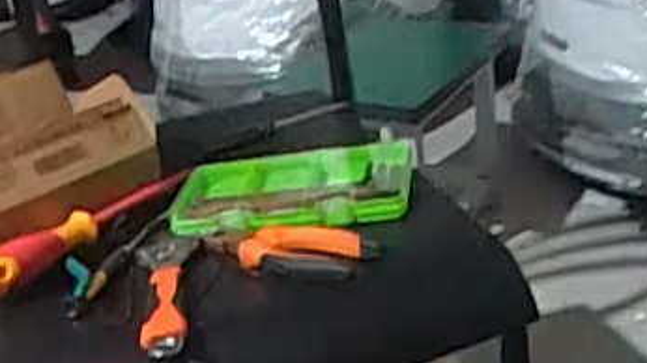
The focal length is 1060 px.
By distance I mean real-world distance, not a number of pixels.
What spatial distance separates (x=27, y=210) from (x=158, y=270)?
12.0 centimetres

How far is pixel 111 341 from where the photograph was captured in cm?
71.6

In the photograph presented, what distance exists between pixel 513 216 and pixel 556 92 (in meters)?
0.285

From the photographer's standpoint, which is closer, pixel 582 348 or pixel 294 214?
pixel 294 214

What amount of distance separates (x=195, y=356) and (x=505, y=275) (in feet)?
0.736

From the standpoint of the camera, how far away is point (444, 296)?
73.0 centimetres

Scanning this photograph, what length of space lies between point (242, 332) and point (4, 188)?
22.5 cm

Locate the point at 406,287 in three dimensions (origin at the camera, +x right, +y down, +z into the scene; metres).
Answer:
(0.057, 0.072, 0.725)

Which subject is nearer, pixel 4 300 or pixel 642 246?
pixel 4 300

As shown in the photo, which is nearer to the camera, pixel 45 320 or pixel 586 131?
pixel 45 320

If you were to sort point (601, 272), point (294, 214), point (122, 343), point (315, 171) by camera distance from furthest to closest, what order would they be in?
point (601, 272) > point (315, 171) > point (294, 214) > point (122, 343)

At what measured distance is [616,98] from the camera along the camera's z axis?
5.487 ft

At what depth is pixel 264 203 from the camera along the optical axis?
80.4 centimetres

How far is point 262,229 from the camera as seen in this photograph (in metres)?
0.780

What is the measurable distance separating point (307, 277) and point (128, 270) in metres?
0.137

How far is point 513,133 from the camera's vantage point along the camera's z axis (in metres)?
1.861

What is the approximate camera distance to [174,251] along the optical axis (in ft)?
2.603

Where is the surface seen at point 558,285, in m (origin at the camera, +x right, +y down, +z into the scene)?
(0.350, 0.155, 1.587)

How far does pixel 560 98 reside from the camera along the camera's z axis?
1674 millimetres

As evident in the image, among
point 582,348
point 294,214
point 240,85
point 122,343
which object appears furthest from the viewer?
point 240,85

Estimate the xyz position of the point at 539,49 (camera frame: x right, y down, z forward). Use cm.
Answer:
(36.6, -22.4, 179.6)

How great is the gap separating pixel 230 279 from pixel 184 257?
0.131 ft

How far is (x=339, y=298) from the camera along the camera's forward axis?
731mm
